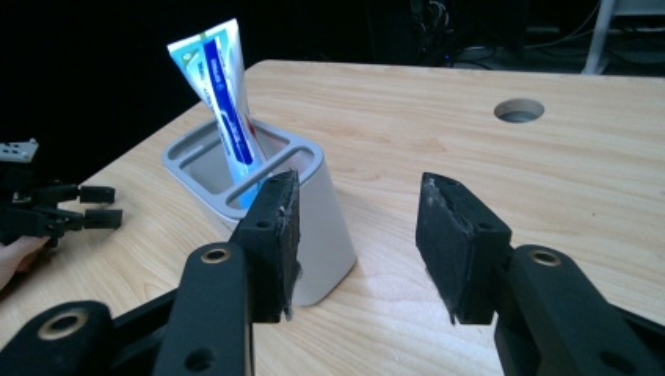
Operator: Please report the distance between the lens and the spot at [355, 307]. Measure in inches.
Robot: roughly 10.3 in
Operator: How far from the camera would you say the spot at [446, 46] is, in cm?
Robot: roughly 173.0 cm
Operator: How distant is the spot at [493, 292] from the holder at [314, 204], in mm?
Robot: roughly 152 mm
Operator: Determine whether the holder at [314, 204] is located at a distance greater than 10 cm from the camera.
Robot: yep
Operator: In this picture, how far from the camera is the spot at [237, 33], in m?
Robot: roughly 0.262 m
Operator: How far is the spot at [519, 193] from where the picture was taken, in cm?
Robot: roughly 29.5 cm
